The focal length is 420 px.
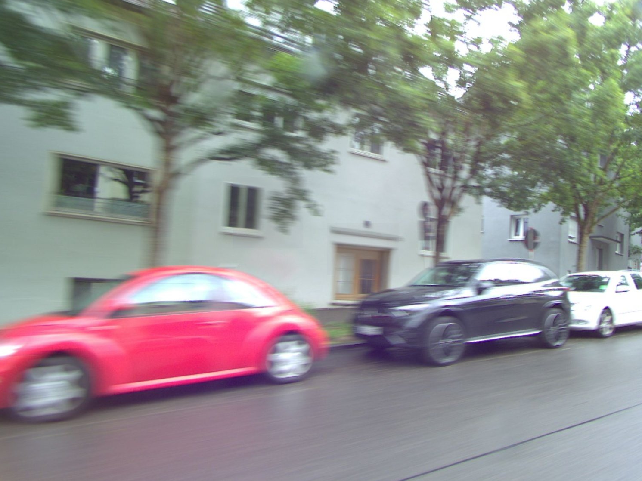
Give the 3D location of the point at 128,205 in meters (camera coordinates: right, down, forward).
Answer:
(-4.72, -0.81, 10.71)

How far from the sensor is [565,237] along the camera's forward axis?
64.2ft

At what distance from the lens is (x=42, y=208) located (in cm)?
973

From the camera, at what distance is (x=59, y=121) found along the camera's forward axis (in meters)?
8.56

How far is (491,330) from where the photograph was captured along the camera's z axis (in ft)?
23.0

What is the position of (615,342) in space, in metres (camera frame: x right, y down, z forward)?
(6.63, 2.21, 9.16)

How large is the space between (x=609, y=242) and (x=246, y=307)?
25.3 metres

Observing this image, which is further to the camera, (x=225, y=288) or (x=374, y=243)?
(x=374, y=243)

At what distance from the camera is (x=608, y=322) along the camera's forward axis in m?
9.06

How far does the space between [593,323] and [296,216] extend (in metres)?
7.98

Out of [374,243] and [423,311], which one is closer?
[423,311]

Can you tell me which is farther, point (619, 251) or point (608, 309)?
point (619, 251)

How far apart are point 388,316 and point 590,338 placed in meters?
5.30

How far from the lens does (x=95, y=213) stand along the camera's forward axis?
10.2 metres

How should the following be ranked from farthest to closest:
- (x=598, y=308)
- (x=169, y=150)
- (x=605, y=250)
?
(x=605, y=250) → (x=598, y=308) → (x=169, y=150)

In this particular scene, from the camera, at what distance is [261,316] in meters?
5.42

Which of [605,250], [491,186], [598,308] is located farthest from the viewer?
[605,250]

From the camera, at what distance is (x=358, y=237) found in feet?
46.4

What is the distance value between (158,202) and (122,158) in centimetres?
398

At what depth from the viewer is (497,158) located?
525 inches

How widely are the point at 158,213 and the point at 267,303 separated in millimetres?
3013

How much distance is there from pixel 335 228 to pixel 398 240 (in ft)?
8.31

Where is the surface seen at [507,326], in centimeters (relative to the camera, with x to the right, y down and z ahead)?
(327, 145, 724)
